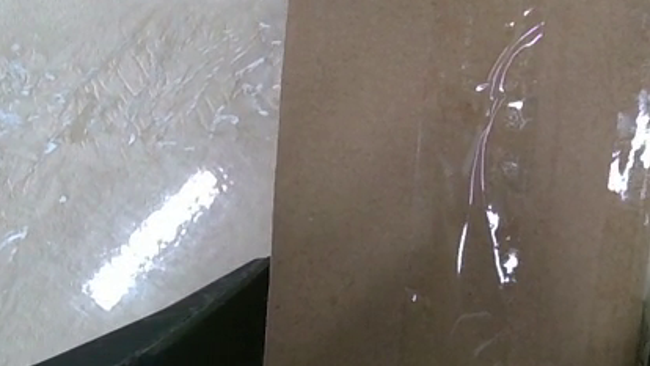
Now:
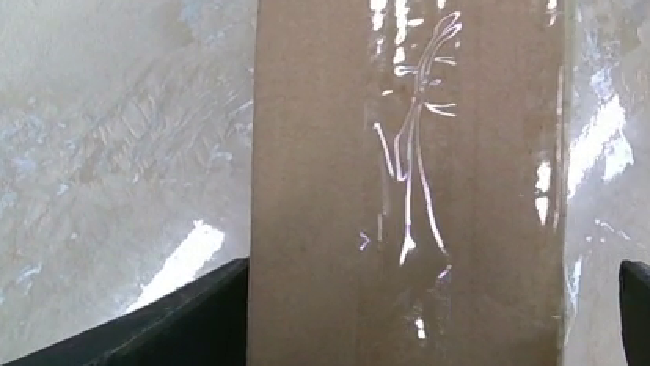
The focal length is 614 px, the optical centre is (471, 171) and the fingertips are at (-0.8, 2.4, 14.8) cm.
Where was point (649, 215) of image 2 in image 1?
out of view
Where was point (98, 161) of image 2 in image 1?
[90, 118]
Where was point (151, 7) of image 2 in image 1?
out of view
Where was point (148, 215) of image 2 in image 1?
[145, 181]
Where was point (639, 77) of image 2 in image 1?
out of view
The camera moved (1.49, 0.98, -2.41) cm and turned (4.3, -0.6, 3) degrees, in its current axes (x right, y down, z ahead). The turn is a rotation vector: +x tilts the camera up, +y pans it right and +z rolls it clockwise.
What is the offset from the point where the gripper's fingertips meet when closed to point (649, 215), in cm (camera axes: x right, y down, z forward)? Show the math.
Same point in image 1: out of view, so can't triangulate
Depth by eye: about 32.9 cm
Right of the camera = (x - centre x) * depth / focal length = (649 - 471) * 32.9 / 614 = 9.5 cm
Down from the camera = (y - centre y) * depth / focal length = (215 - 171) * 32.9 / 614 = 2.4 cm
Offset = (right, down, depth) - fingertips = (9.5, 2.4, 32.9) - (-0.8, 2.4, 14.8) = (10.3, 0.0, 18.1) cm
Between the fingers? no
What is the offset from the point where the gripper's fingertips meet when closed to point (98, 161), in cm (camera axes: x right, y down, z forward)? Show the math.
Same point in image 1: (90, 118)
Lens distortion: small
Without the rotation = (90, 118) rotated by (-4.3, 0.6, -3) degrees = (99, 184)
Shift in y = 184 - 161 = 23 px
Pixels from centre = 184 - 171 = 13 px
Depth = (focal length * move down - pixels from centre * move ahead) / shift = (614 * 0.98 - 13 * (-2.41)) / 23 = (601.72 - (-31.33)) / 23 = 633.05 / 23 = 27.5 cm
Right of the camera: about -16.9 cm
Down from the camera: about -0.5 cm
Offset = (right, down, depth) - fingertips = (-16.9, -0.5, 27.5) - (-0.8, 2.4, 14.8) = (-16.1, -2.9, 12.7) cm
Between the fingers? no
